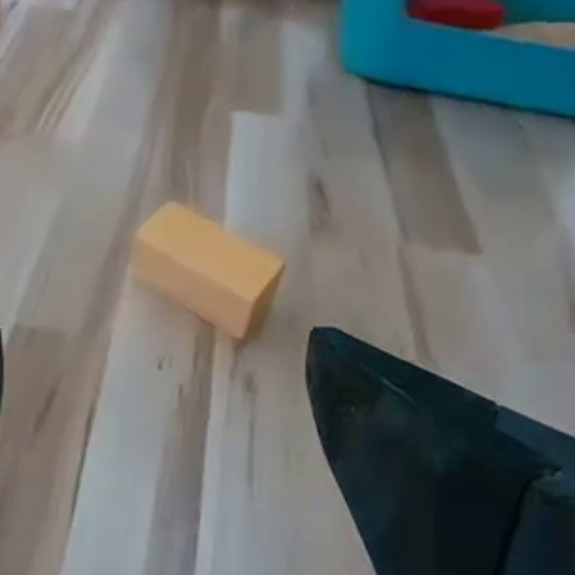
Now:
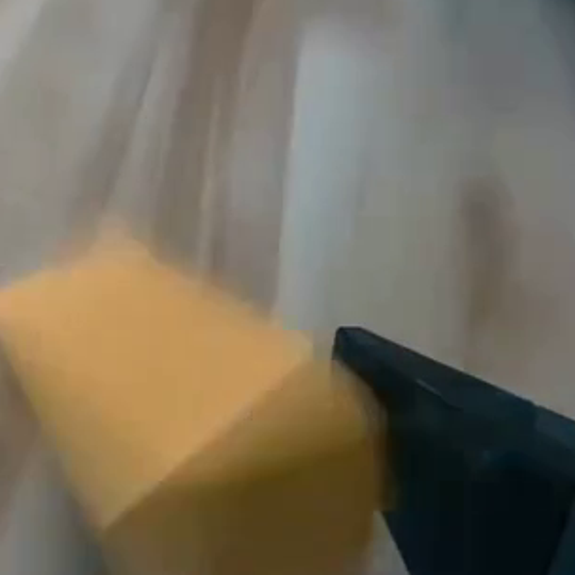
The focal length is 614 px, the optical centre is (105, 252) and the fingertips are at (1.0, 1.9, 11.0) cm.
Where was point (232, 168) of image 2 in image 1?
[200, 179]
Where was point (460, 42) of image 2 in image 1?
[316, 119]
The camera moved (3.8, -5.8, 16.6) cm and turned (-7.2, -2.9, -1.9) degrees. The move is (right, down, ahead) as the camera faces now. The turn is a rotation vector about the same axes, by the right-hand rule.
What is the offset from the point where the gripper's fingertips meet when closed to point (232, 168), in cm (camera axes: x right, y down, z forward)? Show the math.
Match in image 1: (200, 179)
Lens distortion: small
With the camera's turn undone = (200, 179) rotated by (7.2, 2.9, 1.9) degrees = (238, 102)
Disparity in y = 102 - 168 = -66 px
Pixels from centre = 102 - 252 = -150 px
Depth = (focal length * move down - pixels from centre * move ahead) / disparity = (614 * (-5.8) - (-150) * 16.6) / (-66) = (-3561.2 - (-2490)) / (-66) = -1071.2 / (-66) = 16.2 cm
Right of the camera = (x - centre x) * depth / focal length = (232 - 105) * 16.2 / 614 = 3.4 cm
Down from the camera = (y - centre y) * depth / focal length = (168 - 252) * 16.2 / 614 = -2.2 cm
Offset = (right, down, depth) - fingertips = (3.4, -2.2, 16.2) - (1.0, 1.9, 11.0) = (2.4, -4.1, 5.2) cm
If I closed now, would that point be between the fingertips? no
